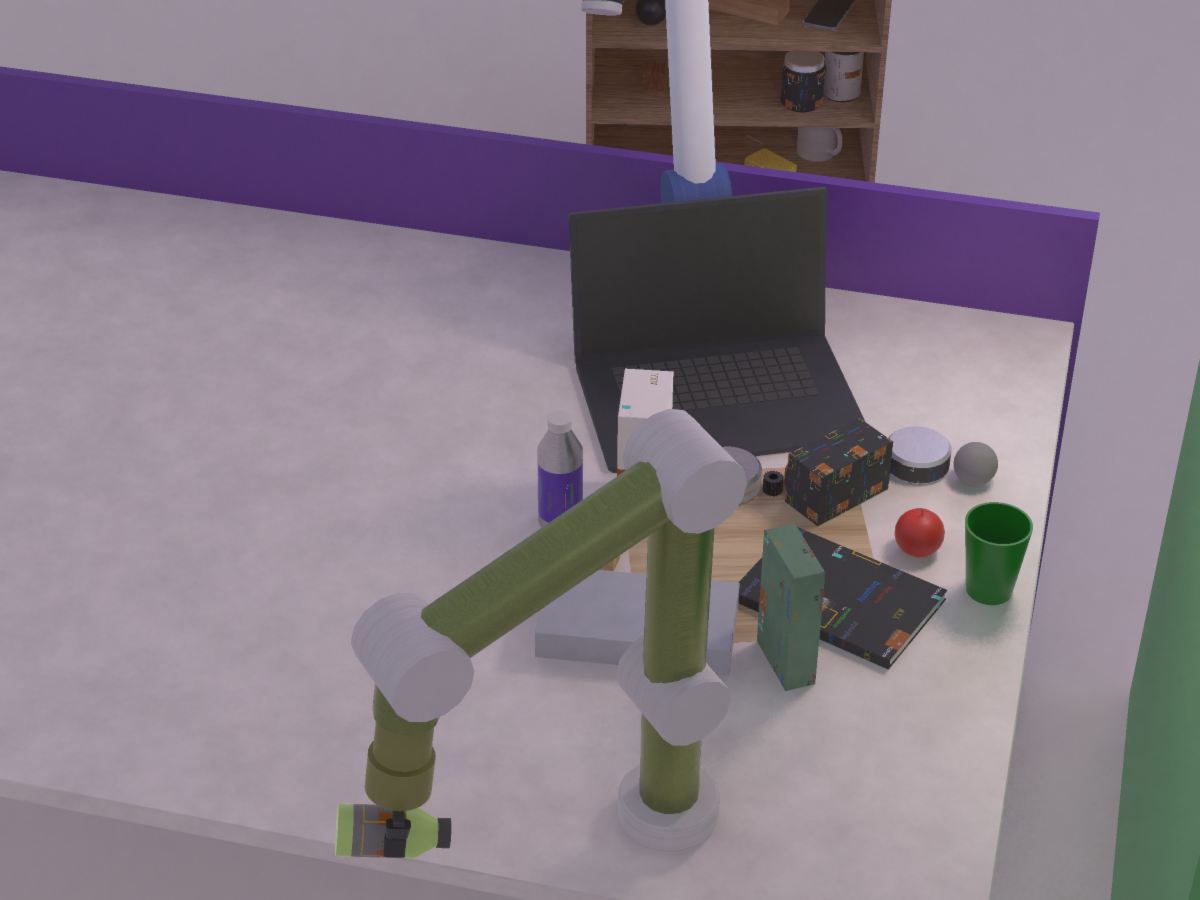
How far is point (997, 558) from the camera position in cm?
271.2

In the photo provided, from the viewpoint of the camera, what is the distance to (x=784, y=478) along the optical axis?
2.95 metres

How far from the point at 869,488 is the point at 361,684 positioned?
2.322ft

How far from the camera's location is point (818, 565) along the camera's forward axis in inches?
100.84

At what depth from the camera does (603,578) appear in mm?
2745

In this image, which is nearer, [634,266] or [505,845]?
[505,845]

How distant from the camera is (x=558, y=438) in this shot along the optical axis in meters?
2.79

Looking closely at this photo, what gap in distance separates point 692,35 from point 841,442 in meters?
0.58

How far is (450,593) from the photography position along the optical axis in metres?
2.15

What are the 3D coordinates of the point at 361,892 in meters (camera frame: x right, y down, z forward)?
(-0.347, 0.644, 3.327)

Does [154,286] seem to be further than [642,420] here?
Yes

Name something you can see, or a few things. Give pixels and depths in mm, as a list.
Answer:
- laptop (711, 316): 3143 mm
- gear (773, 483): 2918 mm

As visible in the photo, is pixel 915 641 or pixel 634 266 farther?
pixel 634 266

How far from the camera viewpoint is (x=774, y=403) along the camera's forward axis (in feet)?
10.05

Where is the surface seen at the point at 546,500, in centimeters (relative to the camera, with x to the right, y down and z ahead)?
(-6.7, 6.3, 284.3)

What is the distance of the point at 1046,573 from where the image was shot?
388.4cm

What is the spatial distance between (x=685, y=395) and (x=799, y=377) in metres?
0.16

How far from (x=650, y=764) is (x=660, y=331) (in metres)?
0.87
